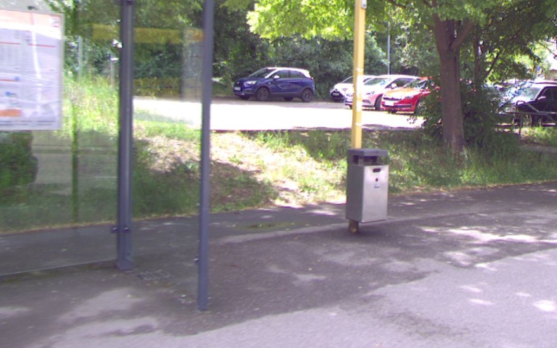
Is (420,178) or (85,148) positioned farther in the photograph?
(420,178)

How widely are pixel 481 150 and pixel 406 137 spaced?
1.63 meters

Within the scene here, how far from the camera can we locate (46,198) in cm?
786

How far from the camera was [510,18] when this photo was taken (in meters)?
12.5

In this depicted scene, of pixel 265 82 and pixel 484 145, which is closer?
pixel 484 145

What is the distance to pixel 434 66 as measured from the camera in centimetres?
1437

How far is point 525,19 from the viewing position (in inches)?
494

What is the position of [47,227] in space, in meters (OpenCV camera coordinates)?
(-2.33, 0.51, 6.82)

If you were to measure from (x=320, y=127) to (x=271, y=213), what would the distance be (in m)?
8.27

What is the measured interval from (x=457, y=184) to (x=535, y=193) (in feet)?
4.28

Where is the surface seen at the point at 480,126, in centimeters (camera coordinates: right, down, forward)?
(465, -104, 1405)

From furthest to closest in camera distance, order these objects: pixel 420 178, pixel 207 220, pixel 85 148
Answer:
pixel 420 178 → pixel 85 148 → pixel 207 220

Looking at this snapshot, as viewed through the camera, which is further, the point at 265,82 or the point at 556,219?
the point at 265,82

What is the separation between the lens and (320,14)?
15.8 metres

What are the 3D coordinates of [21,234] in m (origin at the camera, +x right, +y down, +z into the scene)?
(-2.50, 0.55, 6.61)

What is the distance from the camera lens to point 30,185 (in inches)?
327

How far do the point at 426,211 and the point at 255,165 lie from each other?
127 inches

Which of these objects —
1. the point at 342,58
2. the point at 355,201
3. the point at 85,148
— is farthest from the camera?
the point at 342,58

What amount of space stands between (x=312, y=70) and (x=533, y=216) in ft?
89.0

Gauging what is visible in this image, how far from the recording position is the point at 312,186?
9.26 meters

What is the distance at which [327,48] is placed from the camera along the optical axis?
34.9 meters

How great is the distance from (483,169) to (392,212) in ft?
14.2

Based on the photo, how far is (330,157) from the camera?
451 inches
